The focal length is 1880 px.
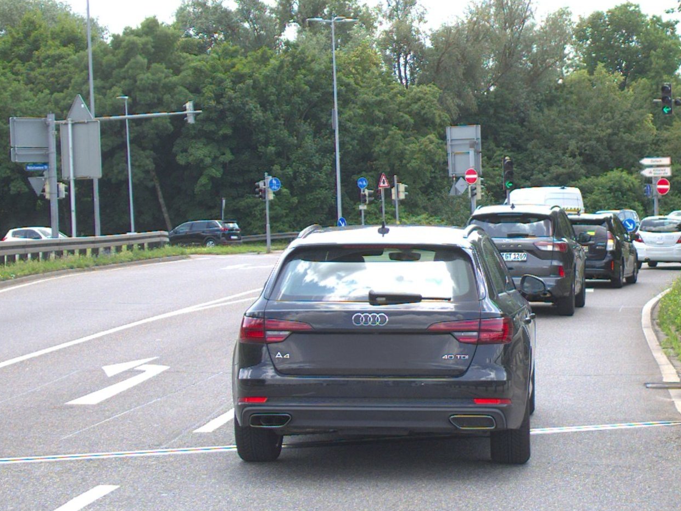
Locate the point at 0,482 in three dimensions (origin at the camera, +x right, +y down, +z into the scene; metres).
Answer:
(-1.94, 1.28, 10.80)

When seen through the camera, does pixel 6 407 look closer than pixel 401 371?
No

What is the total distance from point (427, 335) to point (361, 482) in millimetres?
1013

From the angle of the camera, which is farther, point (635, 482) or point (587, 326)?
point (587, 326)

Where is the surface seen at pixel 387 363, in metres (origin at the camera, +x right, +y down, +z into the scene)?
(0.26, 0.59, 10.33)

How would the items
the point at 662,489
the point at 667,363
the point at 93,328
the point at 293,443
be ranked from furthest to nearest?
the point at 93,328
the point at 667,363
the point at 293,443
the point at 662,489

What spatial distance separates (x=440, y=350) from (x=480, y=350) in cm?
22

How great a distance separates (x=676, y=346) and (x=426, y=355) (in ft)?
39.3

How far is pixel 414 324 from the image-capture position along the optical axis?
10.3m

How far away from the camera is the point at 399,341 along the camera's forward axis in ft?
33.9

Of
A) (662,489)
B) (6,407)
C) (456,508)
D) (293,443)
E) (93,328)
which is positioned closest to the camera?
(456,508)

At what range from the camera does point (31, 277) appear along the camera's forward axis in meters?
38.3

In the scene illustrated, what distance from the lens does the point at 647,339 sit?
74.8ft

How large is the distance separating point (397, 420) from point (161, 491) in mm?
1374

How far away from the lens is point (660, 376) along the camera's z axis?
17731 millimetres

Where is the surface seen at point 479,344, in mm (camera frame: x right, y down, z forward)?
(764, 484, 10314)

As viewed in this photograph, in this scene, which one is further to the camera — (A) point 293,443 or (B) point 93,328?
(B) point 93,328

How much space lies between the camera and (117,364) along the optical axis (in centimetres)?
1919

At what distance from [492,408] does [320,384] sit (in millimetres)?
950

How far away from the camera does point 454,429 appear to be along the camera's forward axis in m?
10.2

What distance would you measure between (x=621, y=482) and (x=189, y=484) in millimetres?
2493

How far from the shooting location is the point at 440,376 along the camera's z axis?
10198mm

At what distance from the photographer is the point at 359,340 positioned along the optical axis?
1033 centimetres
